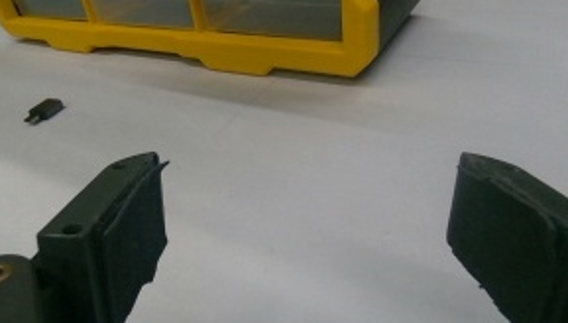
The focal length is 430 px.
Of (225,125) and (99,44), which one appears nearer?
(225,125)

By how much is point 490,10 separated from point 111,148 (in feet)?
1.041

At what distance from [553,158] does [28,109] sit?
334 millimetres

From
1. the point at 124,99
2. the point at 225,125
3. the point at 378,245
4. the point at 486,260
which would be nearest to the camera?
the point at 486,260

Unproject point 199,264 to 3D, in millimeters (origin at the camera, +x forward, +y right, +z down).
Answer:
(174, -35, 43)

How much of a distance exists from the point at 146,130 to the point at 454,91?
190 mm

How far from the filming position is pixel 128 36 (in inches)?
13.83

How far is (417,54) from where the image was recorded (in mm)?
307

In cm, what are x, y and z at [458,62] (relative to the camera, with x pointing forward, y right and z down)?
(29.1, 11.7, -6.7)

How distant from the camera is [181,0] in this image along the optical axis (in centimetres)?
31.5

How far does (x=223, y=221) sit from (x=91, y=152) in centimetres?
11.1

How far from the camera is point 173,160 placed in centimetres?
23.5

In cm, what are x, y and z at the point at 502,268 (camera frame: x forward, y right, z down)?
(8.7, 4.4, 2.2)

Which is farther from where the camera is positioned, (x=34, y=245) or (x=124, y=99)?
(x=124, y=99)

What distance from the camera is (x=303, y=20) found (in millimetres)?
277

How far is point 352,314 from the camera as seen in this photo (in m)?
0.150

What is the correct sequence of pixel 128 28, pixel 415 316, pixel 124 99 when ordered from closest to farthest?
pixel 415 316
pixel 124 99
pixel 128 28

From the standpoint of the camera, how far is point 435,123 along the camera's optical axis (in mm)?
236

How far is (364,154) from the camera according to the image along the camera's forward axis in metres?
0.220

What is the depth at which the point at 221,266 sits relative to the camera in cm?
17.2

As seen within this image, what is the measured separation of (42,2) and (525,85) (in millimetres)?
412

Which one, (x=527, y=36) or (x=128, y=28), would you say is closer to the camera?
(x=527, y=36)

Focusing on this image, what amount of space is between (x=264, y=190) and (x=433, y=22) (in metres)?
0.231
